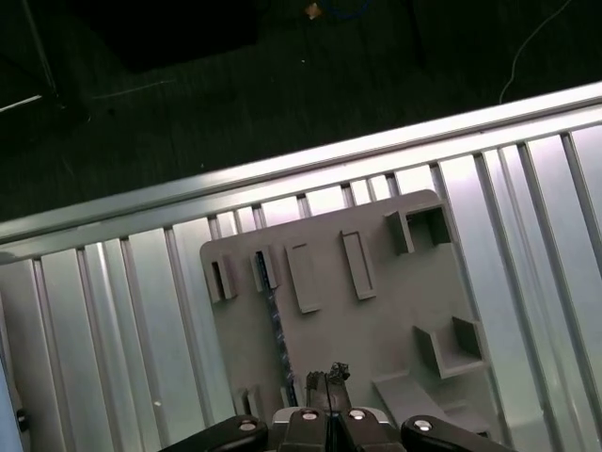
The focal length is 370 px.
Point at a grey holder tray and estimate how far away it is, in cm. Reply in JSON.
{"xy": [364, 278], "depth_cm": 30.2}
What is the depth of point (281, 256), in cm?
31.3
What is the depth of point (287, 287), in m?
0.312
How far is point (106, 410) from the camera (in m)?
0.313
